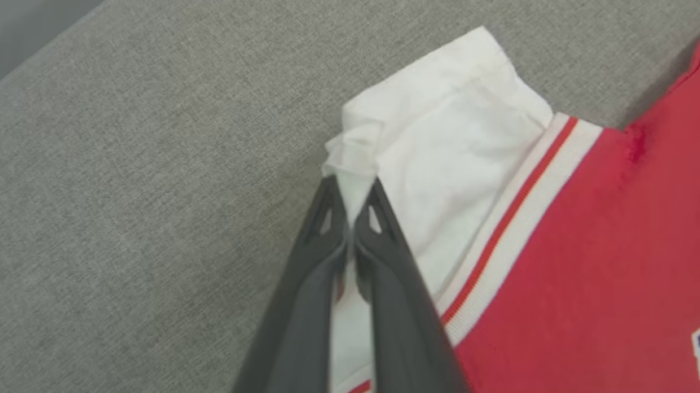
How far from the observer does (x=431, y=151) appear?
0.475 ft

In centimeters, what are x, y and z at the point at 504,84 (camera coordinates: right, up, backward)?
(5.9, 4.3, -15.0)

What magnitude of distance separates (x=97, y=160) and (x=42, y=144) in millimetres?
30

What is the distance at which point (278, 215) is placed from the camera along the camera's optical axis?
162 mm

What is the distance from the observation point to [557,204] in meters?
0.159

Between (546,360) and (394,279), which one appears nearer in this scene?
(394,279)

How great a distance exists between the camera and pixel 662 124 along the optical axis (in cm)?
16.5

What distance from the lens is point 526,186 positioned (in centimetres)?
15.8

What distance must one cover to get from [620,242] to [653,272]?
1.8 centimetres

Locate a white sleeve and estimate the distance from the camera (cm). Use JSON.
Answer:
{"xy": [459, 145], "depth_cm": 14.8}

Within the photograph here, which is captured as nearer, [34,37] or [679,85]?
[679,85]

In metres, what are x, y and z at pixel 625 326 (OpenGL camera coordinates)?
(0.107, -0.051, -0.161)

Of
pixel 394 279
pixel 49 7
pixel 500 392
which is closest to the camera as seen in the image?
pixel 394 279

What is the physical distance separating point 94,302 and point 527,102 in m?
0.190

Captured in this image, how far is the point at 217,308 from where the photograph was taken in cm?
15.8

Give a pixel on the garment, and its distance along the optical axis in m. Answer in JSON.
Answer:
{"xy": [630, 266], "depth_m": 0.163}

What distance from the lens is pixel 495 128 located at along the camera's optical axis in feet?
0.499

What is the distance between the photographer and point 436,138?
0.144 metres

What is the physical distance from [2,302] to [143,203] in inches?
2.79
